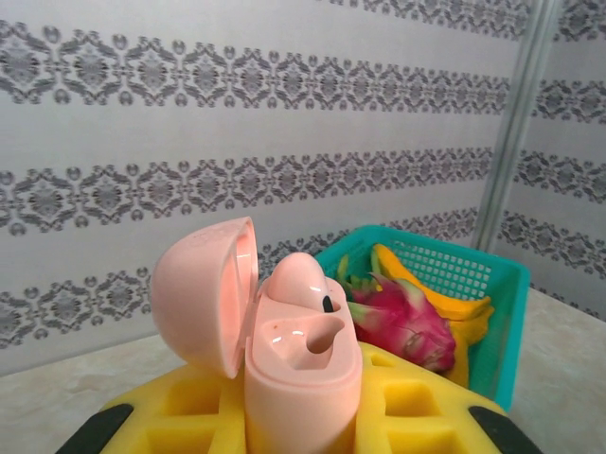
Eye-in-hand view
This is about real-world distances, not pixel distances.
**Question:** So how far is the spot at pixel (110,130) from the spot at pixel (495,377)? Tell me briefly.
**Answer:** Straight line: 462mm.

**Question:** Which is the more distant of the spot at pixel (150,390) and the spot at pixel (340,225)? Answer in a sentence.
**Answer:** That would be the spot at pixel (340,225).

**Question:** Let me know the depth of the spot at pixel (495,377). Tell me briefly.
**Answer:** Estimated at 338mm.

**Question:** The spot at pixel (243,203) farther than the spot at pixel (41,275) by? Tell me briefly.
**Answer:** 105mm.

